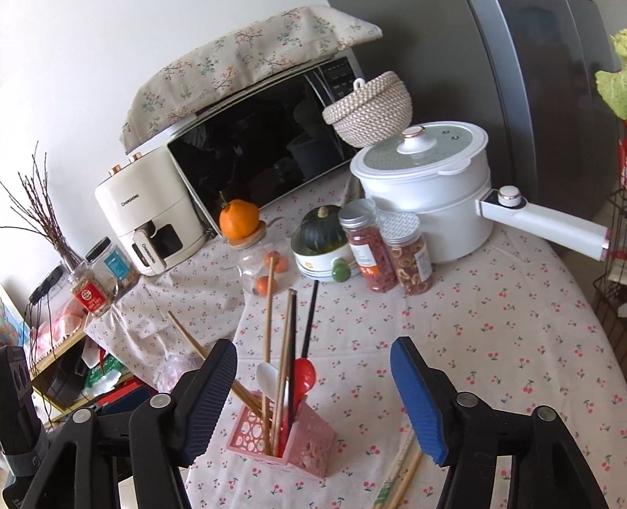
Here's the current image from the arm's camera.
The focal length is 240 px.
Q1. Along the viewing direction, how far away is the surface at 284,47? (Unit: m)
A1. 0.480 meters

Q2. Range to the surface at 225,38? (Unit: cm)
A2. 43.8 centimeters

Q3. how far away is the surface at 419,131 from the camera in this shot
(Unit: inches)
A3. 15.8 inches

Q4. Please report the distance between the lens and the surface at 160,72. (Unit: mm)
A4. 432 millimeters

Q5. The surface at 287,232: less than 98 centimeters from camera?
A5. yes

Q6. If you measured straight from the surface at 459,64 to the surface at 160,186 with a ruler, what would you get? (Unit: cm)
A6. 75.6 centimeters

